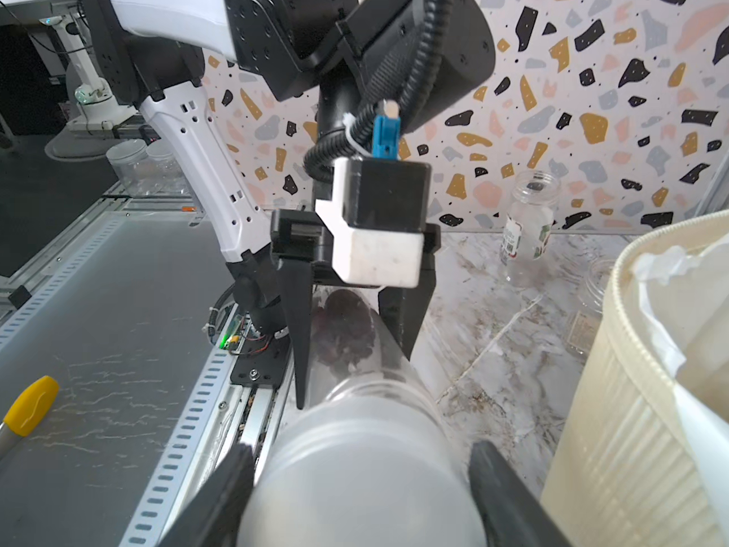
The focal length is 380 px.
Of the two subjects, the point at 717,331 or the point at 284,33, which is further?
the point at 717,331

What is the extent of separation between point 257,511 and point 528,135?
736 millimetres

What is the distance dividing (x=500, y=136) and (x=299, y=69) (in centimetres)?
55.5

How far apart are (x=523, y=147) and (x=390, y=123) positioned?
0.640m

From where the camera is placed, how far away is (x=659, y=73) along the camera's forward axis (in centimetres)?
59.4

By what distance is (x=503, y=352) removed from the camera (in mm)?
531

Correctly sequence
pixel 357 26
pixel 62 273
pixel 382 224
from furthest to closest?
pixel 62 273 > pixel 357 26 > pixel 382 224

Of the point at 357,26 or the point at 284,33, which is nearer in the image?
the point at 357,26

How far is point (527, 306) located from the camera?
58.4 cm

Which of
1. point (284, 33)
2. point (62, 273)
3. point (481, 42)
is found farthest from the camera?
point (62, 273)

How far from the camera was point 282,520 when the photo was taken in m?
0.079

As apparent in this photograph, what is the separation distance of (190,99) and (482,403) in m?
0.473

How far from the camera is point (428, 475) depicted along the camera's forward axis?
3.23 inches

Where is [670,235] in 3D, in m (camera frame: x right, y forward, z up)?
(0.178, 0.220, 0.021)

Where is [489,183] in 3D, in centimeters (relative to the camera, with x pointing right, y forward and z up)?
(24.8, 74.4, 16.9)

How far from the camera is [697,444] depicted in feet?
0.480

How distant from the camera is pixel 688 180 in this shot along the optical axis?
69.4cm

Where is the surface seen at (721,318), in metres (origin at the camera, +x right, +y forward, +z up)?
(0.244, 0.262, -0.027)

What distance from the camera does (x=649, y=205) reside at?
28.87 inches

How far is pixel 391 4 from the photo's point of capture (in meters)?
0.183

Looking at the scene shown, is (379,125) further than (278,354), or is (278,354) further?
(278,354)

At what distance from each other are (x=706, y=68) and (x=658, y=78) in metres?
0.065

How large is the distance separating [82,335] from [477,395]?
1.941ft
